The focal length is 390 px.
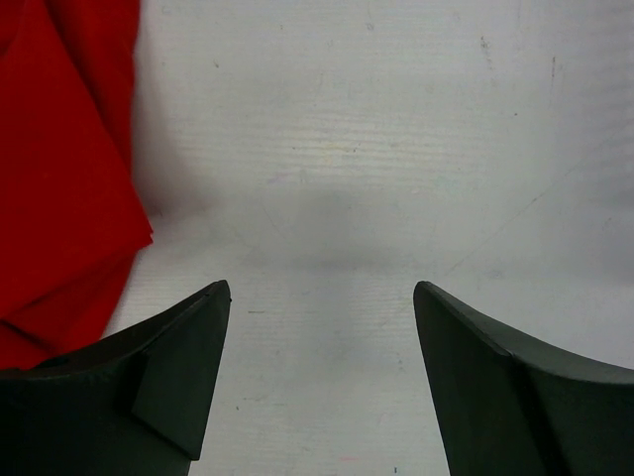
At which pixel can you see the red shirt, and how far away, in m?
(59, 149), 0.186 m

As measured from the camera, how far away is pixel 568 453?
6.1cm

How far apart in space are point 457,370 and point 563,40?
0.213 meters

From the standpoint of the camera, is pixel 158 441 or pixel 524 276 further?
pixel 524 276

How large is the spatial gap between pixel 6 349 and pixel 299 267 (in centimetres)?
18.8

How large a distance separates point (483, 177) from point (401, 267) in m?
0.072

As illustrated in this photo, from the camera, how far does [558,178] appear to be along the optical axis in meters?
0.230

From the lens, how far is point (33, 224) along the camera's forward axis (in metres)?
0.187

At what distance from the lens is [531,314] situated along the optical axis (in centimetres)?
24.2

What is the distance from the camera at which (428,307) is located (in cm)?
13.2

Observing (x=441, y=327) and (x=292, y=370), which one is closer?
(x=441, y=327)

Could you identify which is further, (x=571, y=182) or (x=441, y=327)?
(x=571, y=182)

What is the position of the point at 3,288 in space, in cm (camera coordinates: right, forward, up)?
(-15.7, 18.8, -2.1)

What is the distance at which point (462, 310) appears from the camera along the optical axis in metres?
0.111

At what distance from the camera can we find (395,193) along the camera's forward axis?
23.1 cm

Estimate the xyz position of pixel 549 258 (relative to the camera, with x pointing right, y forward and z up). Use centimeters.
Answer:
(13.7, 23.7, -0.9)

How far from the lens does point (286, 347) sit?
245mm

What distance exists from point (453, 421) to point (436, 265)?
0.140 m
